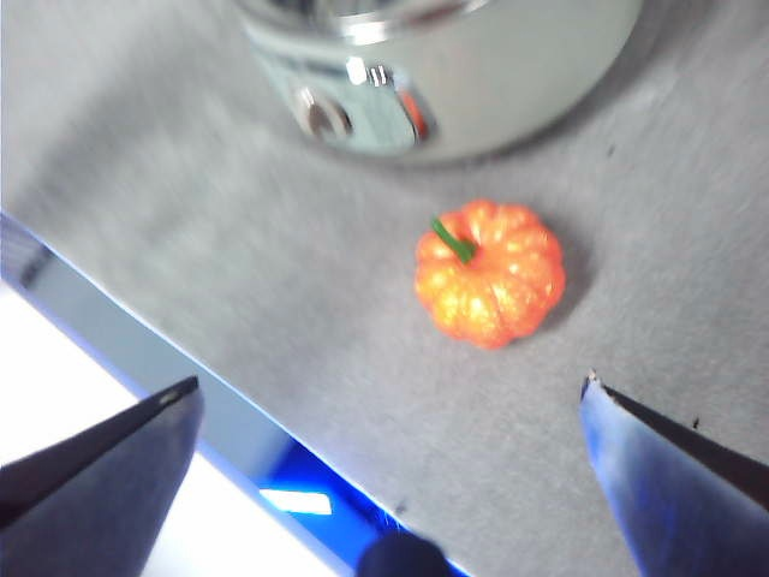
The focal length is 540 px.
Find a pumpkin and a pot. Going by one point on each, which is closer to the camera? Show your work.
Pumpkin: at (492, 272), depth ≈ 29.4 cm
Pot: at (457, 66), depth ≈ 26.5 cm
Depths: 26.5 < 29.4
Answer: pot
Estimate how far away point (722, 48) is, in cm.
33.5
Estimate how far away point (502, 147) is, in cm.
33.6
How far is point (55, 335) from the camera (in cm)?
43.5
